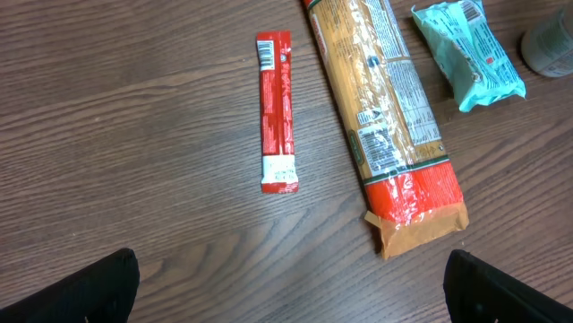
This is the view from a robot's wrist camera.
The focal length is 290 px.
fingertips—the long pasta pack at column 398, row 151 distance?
19.5 centimetres
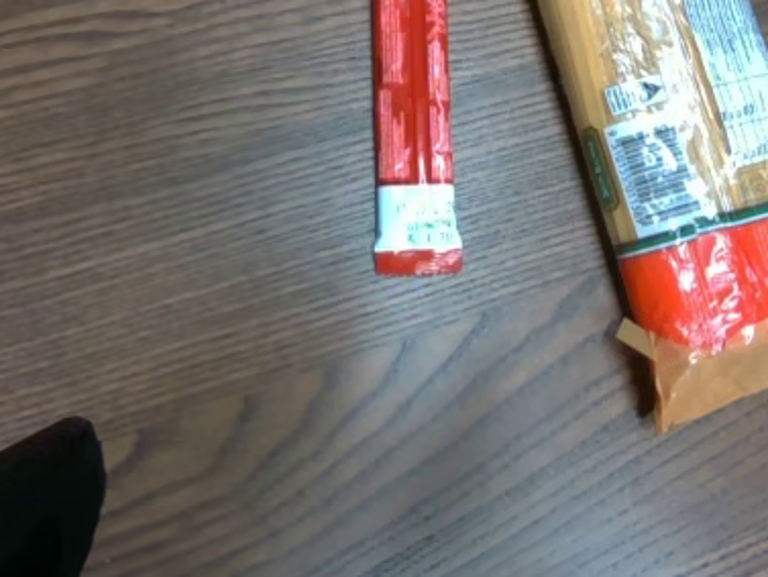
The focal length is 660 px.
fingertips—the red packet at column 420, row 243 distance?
15.7 centimetres
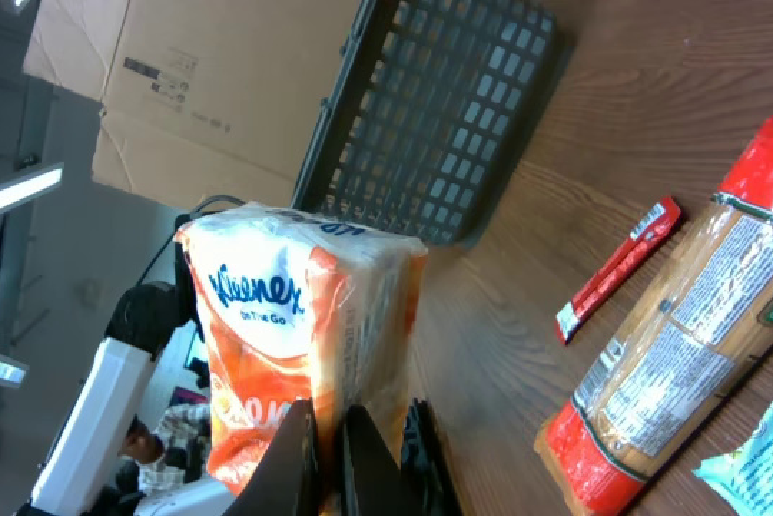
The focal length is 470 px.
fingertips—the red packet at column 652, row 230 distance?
38.1 centimetres
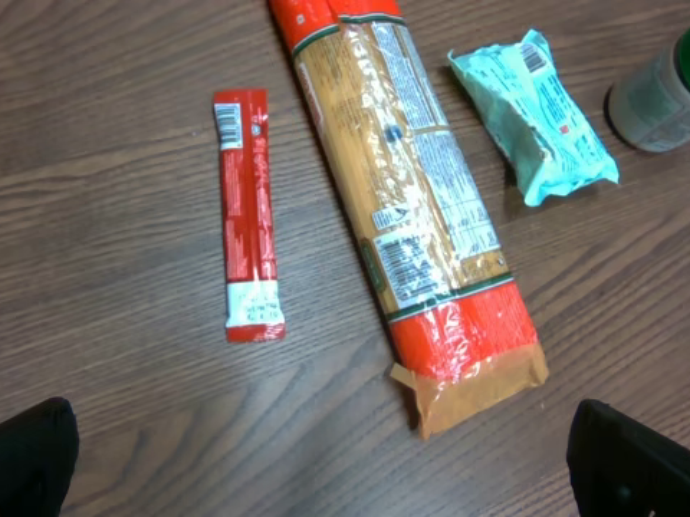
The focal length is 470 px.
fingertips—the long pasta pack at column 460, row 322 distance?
18.9 centimetres
